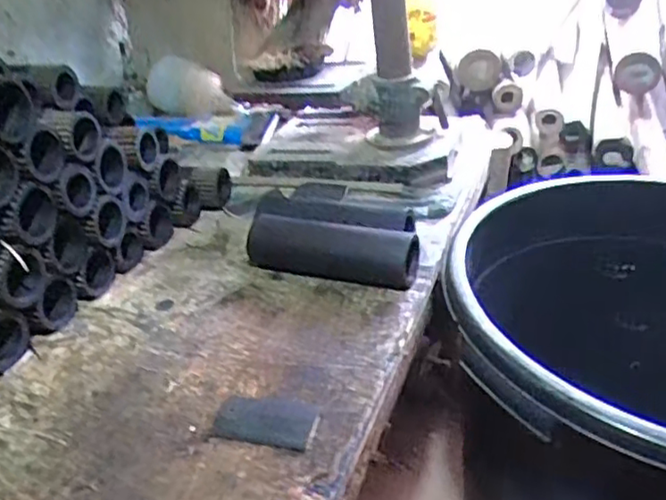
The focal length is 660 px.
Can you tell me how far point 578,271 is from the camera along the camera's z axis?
0.88 metres

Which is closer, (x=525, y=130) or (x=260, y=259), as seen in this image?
(x=260, y=259)

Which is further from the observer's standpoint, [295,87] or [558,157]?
[558,157]

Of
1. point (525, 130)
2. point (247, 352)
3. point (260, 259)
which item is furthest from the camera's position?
point (525, 130)

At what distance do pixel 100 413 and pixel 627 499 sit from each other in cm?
46.2

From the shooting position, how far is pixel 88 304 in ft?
2.25

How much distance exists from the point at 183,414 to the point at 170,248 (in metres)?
0.29

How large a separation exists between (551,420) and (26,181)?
488 millimetres

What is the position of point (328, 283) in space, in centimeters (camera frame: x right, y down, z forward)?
(-0.5, 3.5, 68.0)

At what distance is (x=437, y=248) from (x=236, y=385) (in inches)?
11.06

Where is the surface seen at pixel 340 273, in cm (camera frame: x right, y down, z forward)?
(0.8, 2.4, 67.7)

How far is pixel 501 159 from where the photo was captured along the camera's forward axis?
1.01 metres

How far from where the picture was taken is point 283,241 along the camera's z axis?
696 mm

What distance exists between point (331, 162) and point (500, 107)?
387 mm

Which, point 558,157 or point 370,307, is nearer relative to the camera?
point 370,307

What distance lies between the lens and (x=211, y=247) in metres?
0.77

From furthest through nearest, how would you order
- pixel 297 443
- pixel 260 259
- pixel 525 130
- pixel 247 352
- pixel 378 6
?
pixel 525 130 → pixel 378 6 → pixel 260 259 → pixel 247 352 → pixel 297 443

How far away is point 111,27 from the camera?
1.15 metres

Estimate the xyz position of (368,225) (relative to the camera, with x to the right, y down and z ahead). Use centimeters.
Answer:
(3.6, -2.5, 67.8)

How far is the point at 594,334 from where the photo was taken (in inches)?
36.96

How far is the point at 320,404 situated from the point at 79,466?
0.613 ft

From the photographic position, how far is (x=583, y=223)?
85.4cm

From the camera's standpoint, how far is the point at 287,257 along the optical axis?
2.293ft
